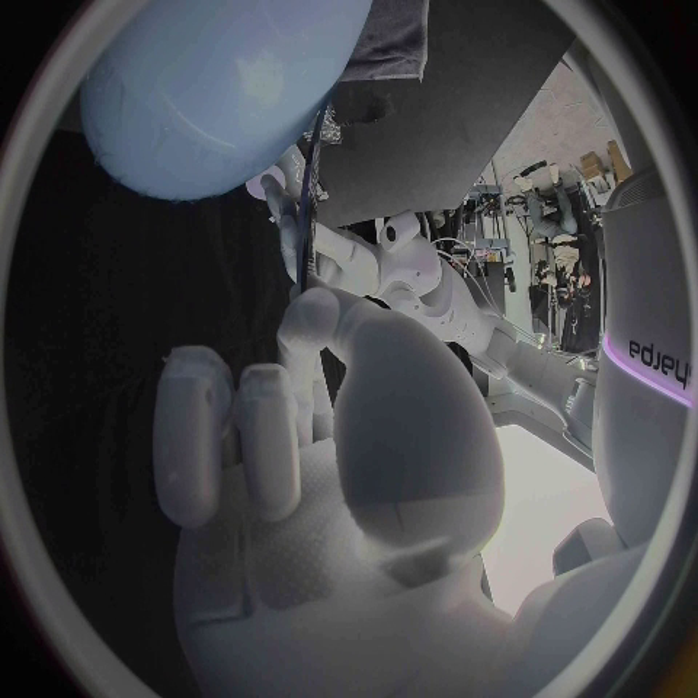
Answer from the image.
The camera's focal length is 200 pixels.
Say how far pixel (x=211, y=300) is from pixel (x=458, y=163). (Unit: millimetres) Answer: roughly 891 millimetres
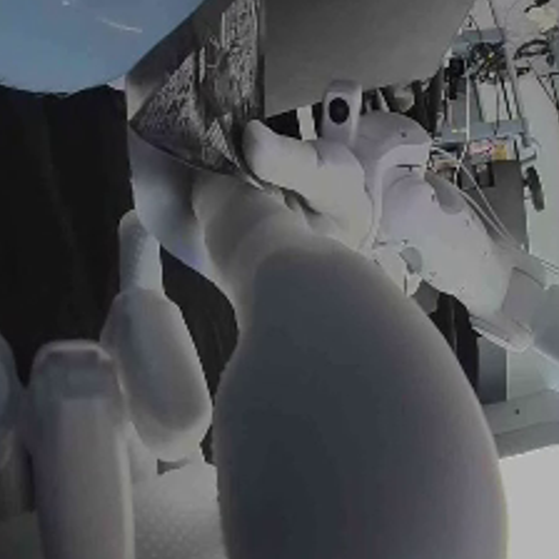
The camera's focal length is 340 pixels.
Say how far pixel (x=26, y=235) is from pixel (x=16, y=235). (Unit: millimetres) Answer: roughly 33 millimetres
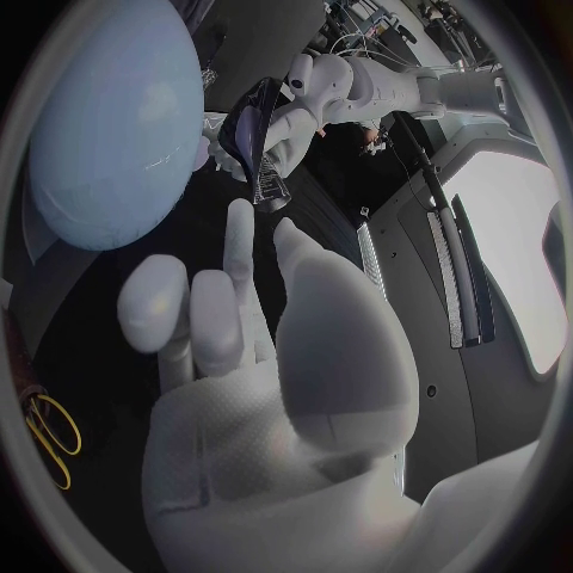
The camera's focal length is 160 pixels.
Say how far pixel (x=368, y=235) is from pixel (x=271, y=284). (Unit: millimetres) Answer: roughly 2318 millimetres
